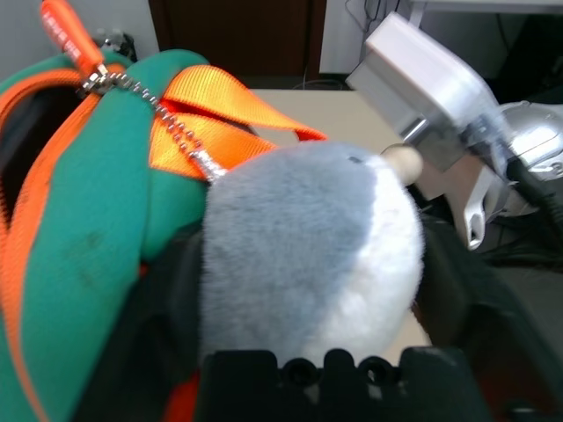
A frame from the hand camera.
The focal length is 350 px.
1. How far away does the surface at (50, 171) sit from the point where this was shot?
9.9 centimetres
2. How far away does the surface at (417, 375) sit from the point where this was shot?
6.3 centimetres
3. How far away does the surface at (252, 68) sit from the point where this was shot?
203.3 centimetres
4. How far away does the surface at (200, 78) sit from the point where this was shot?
13.3 centimetres
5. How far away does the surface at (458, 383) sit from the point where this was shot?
6.2 centimetres
